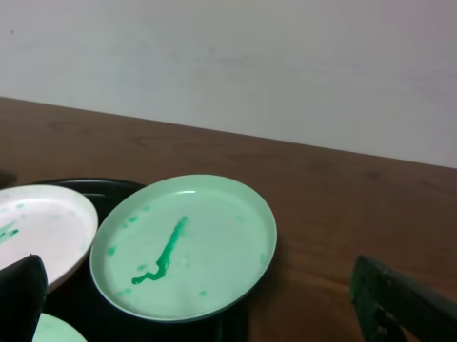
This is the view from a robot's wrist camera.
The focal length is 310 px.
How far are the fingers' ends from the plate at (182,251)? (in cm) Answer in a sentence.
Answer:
The gap from the gripper tips to the plate at (182,251) is around 22.4 cm.
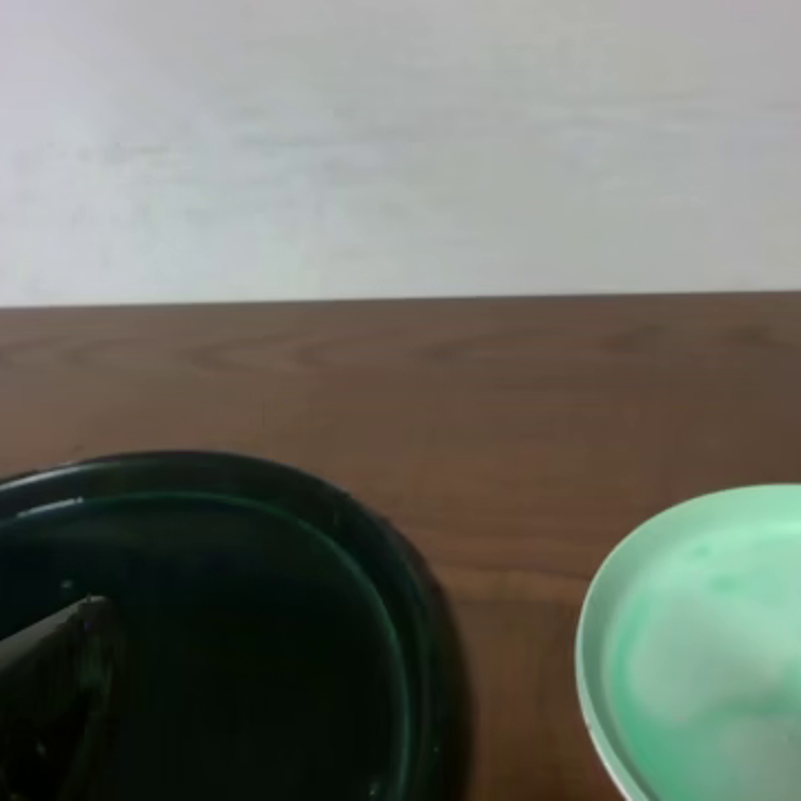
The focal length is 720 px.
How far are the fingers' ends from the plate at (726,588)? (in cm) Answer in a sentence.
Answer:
The gap from the gripper tips to the plate at (726,588) is around 23.5 cm.
